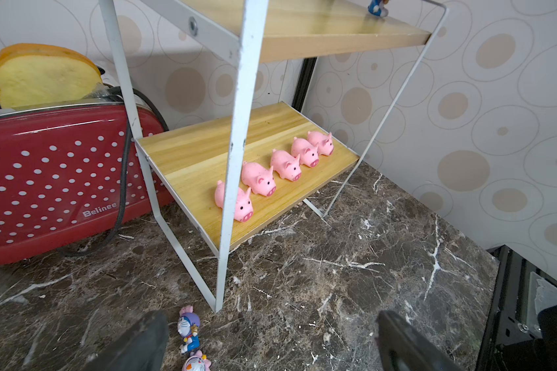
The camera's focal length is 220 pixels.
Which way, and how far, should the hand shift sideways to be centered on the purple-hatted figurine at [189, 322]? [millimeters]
Left: 108 millimeters.
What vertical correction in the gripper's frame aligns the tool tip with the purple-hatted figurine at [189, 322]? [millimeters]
Down: 184 millimeters.
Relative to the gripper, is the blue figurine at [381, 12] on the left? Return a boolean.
False
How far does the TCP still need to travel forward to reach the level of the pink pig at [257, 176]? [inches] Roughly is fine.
7 inches.
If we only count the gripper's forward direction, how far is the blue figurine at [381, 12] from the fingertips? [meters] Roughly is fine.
0.26 meters.
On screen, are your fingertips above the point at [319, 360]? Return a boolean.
True.
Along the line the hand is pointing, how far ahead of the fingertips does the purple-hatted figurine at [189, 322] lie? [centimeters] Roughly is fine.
13 centimeters.
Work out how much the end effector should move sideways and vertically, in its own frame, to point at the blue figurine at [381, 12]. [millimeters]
Right: 130 millimeters, up: 152 millimeters.
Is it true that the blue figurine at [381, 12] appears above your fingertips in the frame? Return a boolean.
True.
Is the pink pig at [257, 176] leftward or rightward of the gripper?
Left.
